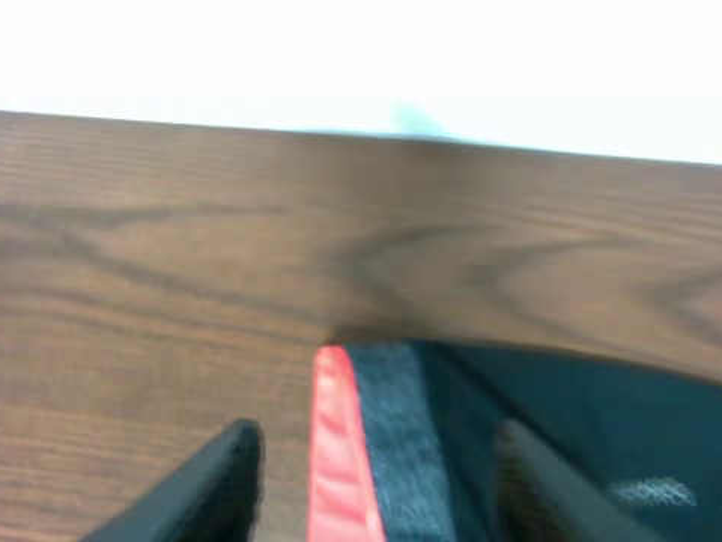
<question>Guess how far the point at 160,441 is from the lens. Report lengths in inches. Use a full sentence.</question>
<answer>The distance from the camera to the point at 160,441 comes out to 10.8 inches.</answer>
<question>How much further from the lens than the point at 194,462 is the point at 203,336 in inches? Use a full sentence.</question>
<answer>Subtracting the depth of the point at 194,462 from that of the point at 203,336 gives 8.7 inches.</answer>
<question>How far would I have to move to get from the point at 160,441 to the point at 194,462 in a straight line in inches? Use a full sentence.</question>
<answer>The real-world distance between the point at 160,441 and the point at 194,462 is approximately 9.0 inches.</answer>
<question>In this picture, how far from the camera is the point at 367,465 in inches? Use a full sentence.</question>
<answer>The camera sees the point at 367,465 at a depth of 10.0 inches.</answer>
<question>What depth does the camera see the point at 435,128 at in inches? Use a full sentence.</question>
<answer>The camera is separated from the point at 435,128 by 13.1 inches.</answer>
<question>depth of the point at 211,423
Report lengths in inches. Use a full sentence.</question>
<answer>In camera coordinates, the point at 211,423 has a depth of 10.9 inches.</answer>
